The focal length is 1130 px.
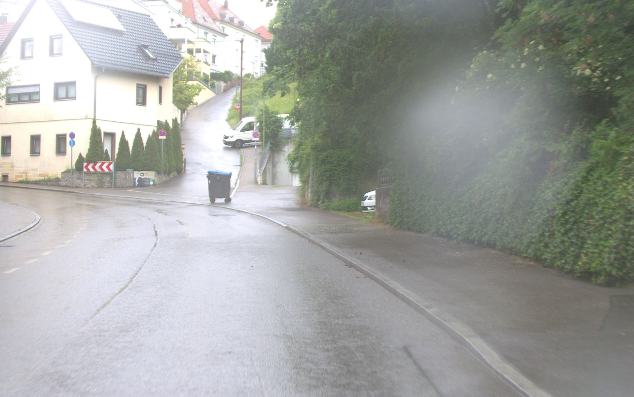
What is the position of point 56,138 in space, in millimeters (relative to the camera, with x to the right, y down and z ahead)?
(-15771, -3395, 69118)

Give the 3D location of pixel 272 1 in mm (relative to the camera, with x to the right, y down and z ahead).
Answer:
(-1632, -7326, 43331)

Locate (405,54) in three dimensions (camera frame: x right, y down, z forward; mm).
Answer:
(1999, -3061, 24940)

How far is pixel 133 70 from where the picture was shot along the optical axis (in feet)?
227

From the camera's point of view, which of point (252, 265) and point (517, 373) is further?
point (252, 265)

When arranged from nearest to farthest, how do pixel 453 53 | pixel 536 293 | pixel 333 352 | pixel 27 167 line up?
pixel 333 352
pixel 536 293
pixel 453 53
pixel 27 167

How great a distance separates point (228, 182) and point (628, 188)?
3581 centimetres

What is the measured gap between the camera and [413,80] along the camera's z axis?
24.8 meters

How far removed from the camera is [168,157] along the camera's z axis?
214 feet

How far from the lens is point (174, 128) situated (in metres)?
65.4

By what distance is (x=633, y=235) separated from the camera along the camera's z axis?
13885 mm

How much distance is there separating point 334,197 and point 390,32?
17.5 meters

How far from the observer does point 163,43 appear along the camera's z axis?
243ft

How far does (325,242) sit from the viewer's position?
24.9 meters

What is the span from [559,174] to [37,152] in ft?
186

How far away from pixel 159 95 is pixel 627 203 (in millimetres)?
59043

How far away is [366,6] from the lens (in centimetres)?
2732

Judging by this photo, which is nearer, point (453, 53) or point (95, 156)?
point (453, 53)

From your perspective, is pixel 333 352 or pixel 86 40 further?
pixel 86 40

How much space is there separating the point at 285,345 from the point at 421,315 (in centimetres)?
279

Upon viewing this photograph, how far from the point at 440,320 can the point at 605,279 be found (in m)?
3.77

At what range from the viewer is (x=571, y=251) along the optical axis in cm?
1577

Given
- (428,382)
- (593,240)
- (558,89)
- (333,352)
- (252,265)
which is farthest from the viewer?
(252,265)
